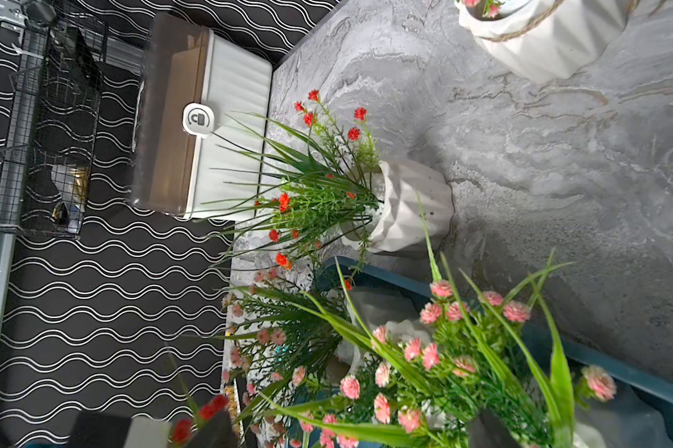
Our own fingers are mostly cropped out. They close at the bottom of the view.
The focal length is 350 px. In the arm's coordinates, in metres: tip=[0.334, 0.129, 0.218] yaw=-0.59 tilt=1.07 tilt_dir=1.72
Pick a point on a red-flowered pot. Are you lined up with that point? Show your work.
Red-flowered pot: at (411, 206)
Where the gripper would land if lowered vertically: (496, 400)
Gap right in the picture ≈ -0.111 m
Gap up in the picture ≈ 0.118 m
Picture right, in the arm's axes = (cos(yaw), sin(yaw)) = (cos(-0.59), sin(-0.59)) = (0.831, -0.556)
Picture up, in the arm's axes = (-sin(yaw), cos(yaw)) = (0.556, 0.831)
Move = gap right × picture right + gap up × picture up = -0.111 × (0.831, -0.556) + 0.118 × (0.556, 0.831) = (-0.027, 0.160) m
Goal = tip + move = (0.334, 0.129) + (-0.027, 0.160) = (0.307, 0.289) m
Length of the move = √((-0.027)² + 0.160²) = 0.162 m
Lined up (within 0.02 m)? 0.162 ≥ 0.02, so no
